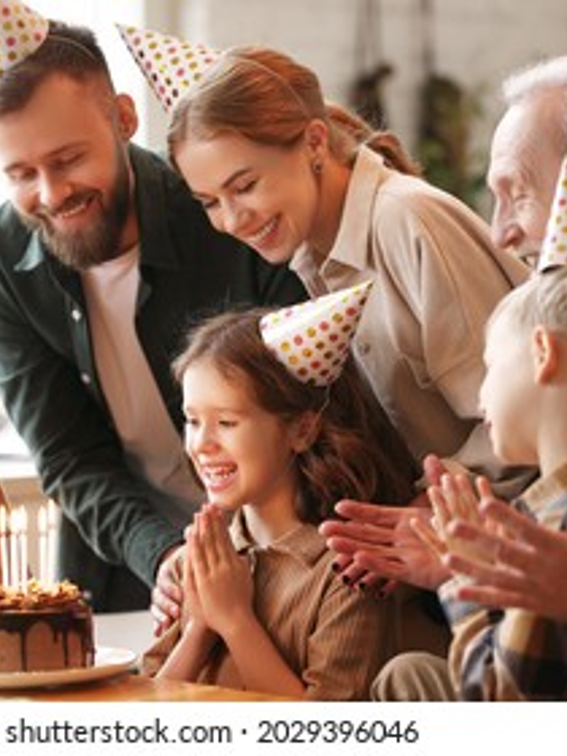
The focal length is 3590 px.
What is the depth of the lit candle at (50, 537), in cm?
420.8
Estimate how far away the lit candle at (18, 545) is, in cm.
420.3
